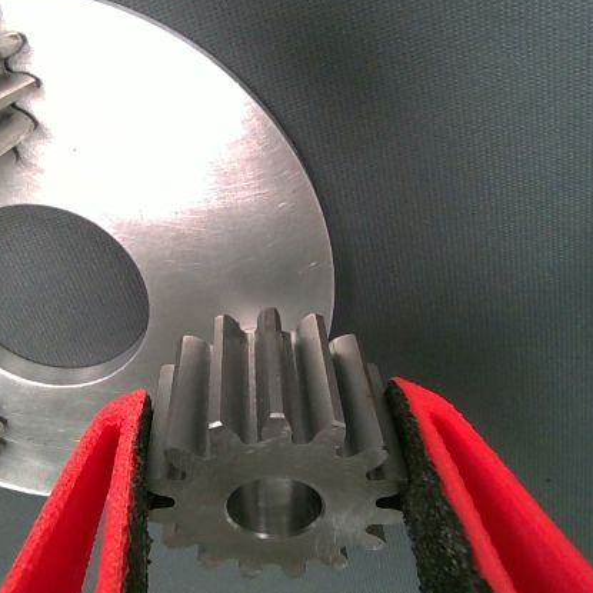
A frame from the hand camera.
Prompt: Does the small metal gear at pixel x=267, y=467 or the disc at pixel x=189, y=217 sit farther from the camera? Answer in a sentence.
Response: Of the two, the small metal gear at pixel x=267, y=467 and the disc at pixel x=189, y=217, the farther is the disc.

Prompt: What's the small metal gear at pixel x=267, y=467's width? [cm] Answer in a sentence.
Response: The real width of the small metal gear at pixel x=267, y=467 is roughly 4 cm.

